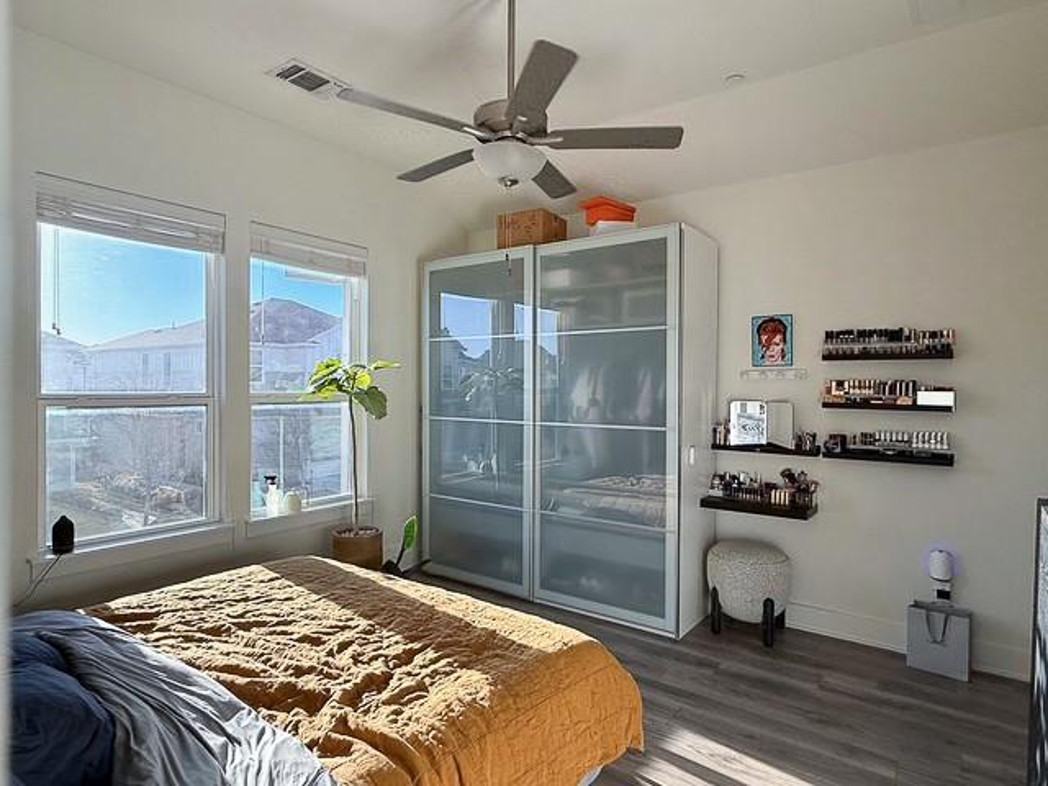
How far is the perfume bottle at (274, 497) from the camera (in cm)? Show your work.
Opposite edges: (272, 474), (273, 516)
Physical size: about 24.4 cm
Size in pixels = sqrt((273 - 272)^2 + (516 - 474)^2) = 42 px
Focal length: about 600 px
Depth = focal length * physical size / size in pixels = 600 * 24.4 / 42 = 348.6 cm
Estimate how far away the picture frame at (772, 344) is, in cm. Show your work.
Opposite edges: (772, 314), (772, 367)
Physical size: about 31.9 cm
Size in pixels = 367 - 314 = 53 px
Depth = focal length * physical size / size in pixels = 600 * 31.9 / 53 = 361.1 cm
